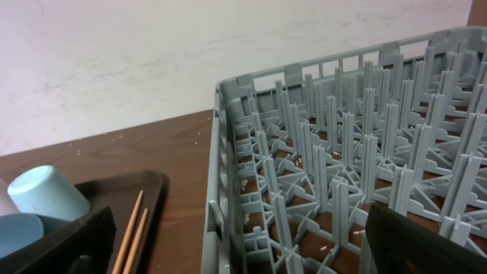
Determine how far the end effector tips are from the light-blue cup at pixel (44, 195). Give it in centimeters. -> The light-blue cup at pixel (44, 195) is 34.9 cm away.
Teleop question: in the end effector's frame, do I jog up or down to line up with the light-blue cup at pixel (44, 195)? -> In the gripper's own frame, pointing straight at the light-blue cup at pixel (44, 195) requires the gripper to move down.
